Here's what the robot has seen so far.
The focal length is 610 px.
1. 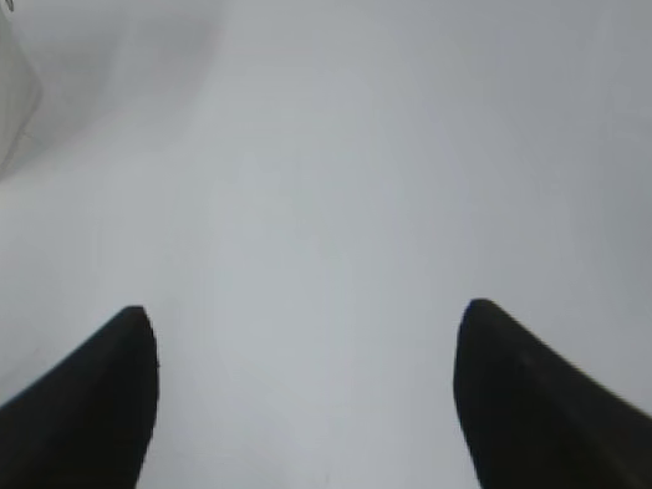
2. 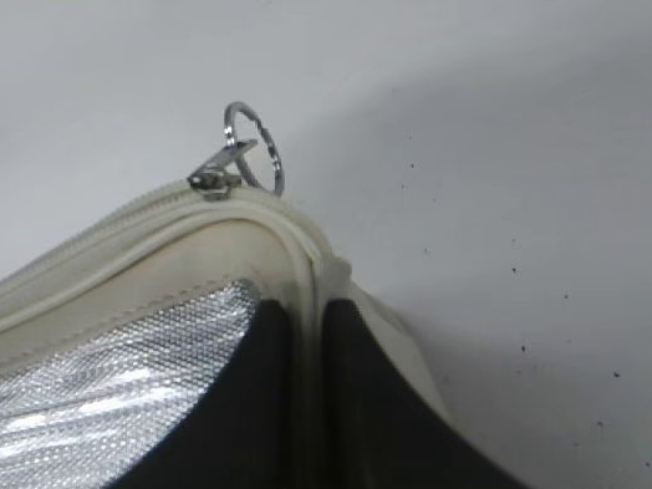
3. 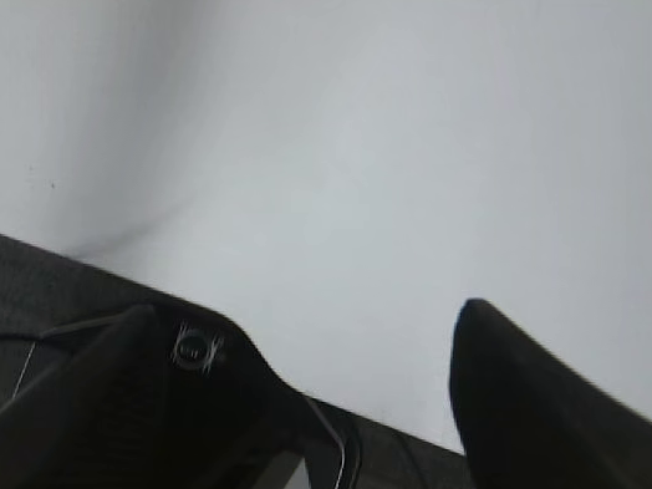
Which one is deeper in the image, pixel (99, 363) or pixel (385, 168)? pixel (385, 168)
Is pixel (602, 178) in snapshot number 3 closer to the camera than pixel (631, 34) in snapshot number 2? no
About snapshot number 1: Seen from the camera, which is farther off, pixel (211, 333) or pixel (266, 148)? pixel (266, 148)
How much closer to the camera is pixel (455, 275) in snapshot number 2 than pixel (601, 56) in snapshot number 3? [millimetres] 74 mm
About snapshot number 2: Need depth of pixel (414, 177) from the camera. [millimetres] 268 mm
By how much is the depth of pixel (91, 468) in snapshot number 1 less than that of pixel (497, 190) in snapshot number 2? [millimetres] 167 mm
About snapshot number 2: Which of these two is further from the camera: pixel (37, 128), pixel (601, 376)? pixel (37, 128)
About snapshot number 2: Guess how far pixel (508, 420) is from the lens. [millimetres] 233 mm
